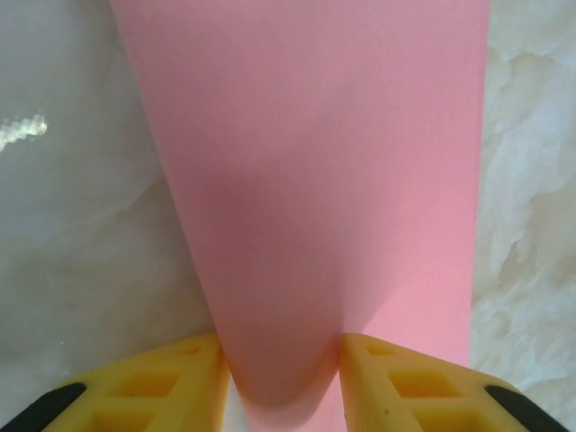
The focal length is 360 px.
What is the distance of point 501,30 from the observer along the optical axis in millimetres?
92

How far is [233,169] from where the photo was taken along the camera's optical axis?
0.075m

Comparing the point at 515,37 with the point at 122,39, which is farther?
the point at 515,37

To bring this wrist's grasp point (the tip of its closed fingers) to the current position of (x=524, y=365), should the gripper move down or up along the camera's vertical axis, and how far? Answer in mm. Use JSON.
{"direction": "down", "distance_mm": 34}

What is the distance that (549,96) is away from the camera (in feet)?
0.352

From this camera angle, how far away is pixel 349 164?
0.086m

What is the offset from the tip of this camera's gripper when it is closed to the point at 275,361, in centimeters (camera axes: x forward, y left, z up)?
(0.2, 0.3, -0.4)

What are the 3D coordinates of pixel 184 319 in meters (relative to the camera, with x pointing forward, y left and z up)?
(0.086, 0.024, -0.024)

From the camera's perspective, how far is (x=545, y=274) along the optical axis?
0.142 meters

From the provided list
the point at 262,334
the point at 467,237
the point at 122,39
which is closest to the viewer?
the point at 122,39

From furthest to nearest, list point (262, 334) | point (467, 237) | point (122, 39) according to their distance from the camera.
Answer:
point (467, 237), point (262, 334), point (122, 39)

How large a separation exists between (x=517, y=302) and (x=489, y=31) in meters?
0.104

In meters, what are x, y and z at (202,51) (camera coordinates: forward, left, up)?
(0.066, 0.015, 0.031)

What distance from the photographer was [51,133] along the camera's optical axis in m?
0.062

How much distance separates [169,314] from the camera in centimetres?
8.4

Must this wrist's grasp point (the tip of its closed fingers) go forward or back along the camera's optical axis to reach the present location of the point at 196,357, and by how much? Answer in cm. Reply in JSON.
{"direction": "back", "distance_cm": 2.0}

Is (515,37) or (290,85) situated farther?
(515,37)

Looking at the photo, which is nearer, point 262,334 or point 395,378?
point 395,378

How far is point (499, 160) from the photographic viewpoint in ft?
0.357

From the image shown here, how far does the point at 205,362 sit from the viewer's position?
2.85 inches

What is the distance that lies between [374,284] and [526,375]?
0.125 metres

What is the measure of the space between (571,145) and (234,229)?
0.120 metres

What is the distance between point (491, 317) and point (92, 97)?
151 mm

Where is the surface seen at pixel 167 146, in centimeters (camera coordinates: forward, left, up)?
(7.0, 2.2, 1.4)

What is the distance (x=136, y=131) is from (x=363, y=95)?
0.163 feet

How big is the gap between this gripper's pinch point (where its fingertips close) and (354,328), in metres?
0.022

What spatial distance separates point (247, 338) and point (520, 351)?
13.6cm
